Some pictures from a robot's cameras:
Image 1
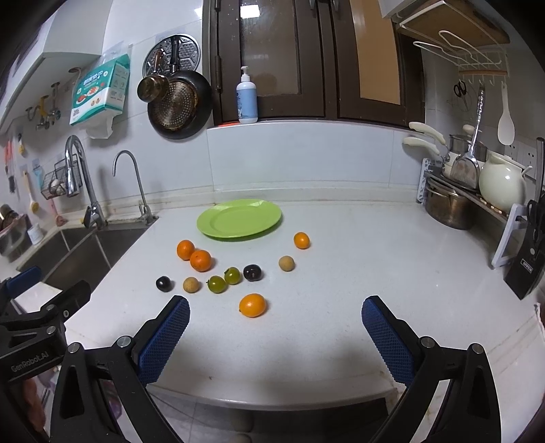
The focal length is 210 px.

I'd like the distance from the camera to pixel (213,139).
56.9 cm

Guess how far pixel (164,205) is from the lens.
66.5 cm

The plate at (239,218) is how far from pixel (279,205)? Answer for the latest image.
14.0 cm

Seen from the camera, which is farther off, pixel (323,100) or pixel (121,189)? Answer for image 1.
pixel (121,189)

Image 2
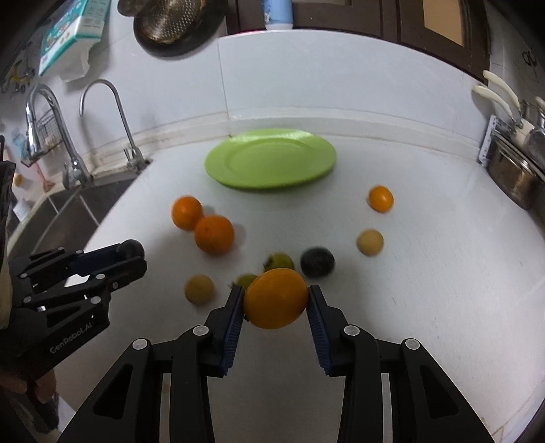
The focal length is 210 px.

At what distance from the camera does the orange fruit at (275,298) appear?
10.2 cm

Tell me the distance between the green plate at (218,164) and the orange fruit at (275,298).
28.4 cm

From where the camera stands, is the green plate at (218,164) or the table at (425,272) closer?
the table

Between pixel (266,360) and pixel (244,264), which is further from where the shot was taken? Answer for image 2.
pixel (244,264)

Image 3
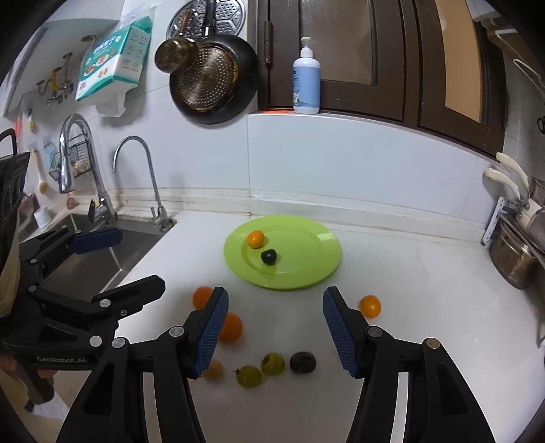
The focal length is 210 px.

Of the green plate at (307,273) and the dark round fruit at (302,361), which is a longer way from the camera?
the green plate

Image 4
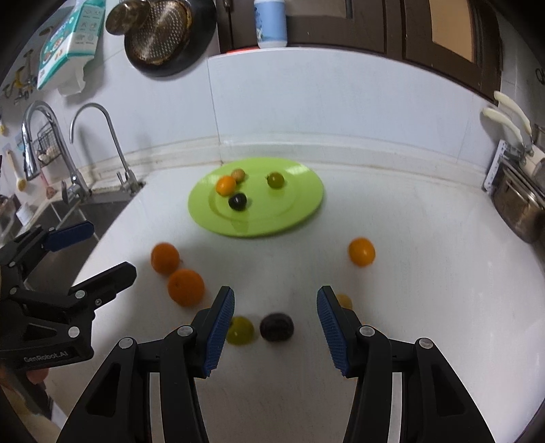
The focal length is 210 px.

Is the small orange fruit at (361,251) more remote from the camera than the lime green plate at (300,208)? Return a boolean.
false

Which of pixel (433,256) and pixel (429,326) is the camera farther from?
pixel (433,256)

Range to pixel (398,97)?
29.8 cm

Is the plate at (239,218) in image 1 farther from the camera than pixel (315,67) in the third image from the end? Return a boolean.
true

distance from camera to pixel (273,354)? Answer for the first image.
22.9 cm

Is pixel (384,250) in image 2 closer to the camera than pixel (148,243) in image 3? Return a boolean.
true

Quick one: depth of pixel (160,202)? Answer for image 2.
29.0 cm

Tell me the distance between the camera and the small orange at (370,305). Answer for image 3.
26.2 cm

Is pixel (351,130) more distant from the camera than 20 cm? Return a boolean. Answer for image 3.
true

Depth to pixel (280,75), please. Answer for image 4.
31.2 cm

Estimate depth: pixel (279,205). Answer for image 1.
62.6 cm

